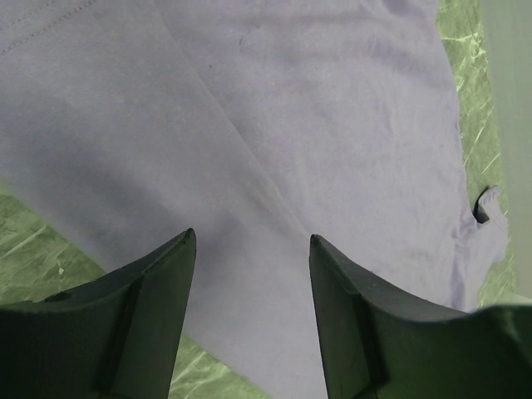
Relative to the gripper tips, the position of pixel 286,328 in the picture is lower.
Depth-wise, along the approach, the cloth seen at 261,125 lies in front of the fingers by 92 mm.
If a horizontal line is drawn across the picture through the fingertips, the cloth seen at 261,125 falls above it.
